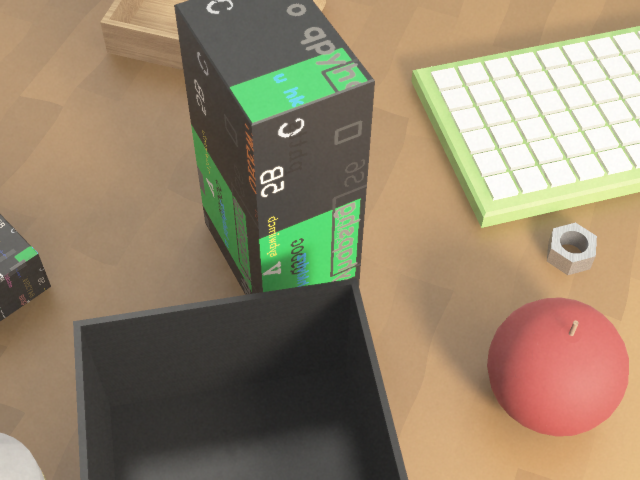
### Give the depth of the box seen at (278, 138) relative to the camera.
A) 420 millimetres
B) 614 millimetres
A

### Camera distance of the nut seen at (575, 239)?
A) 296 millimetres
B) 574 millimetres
B

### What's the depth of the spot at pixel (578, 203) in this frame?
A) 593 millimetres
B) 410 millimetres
A

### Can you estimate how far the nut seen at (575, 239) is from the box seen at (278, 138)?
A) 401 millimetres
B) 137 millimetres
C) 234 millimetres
C

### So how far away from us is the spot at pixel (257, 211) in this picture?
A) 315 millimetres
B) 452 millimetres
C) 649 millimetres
B

